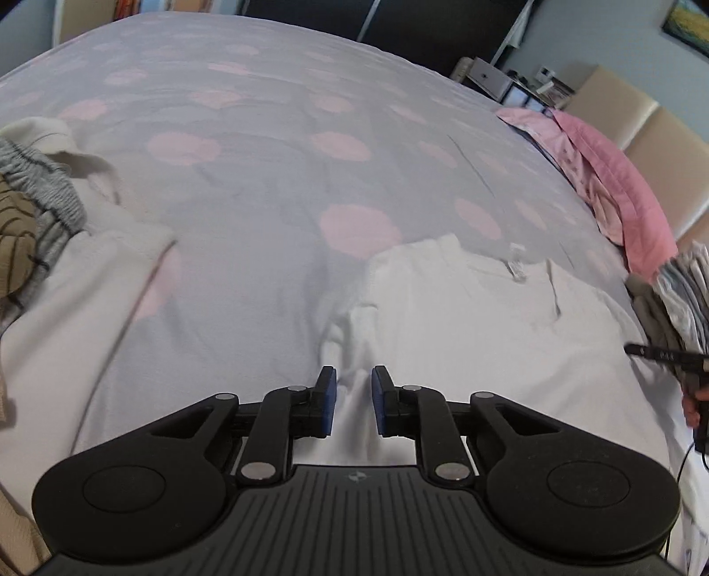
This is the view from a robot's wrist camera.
Q: In this picture, how far from the camera is the white T-shirt at (465, 319)? Round it. Spell it out.
A: Ten inches
Q: Determine whether the spot at (529, 36) is positioned at a distance of less than 30 inches from the camera. Answer yes or no.
A: No
Q: Can you tell how far the pink pillow at (621, 177) is from the camera? Round it. Spell it out.
A: Twenty-seven inches
Q: How far back from the lens is the spot at (517, 68)? Round it. Spell it out.
A: Sixty-five inches
Q: Measure how much further back the spot at (601, 206) is relative to the spot at (504, 351). Round it. Spell it out.
A: Eighteen inches
Q: Tell me which of the spot at (512, 298) and the spot at (525, 380) sits nearer to the lens.
A: The spot at (525, 380)
Q: Let me know the depth of the spot at (325, 353). Round it. Spell it out.
A: Seven inches
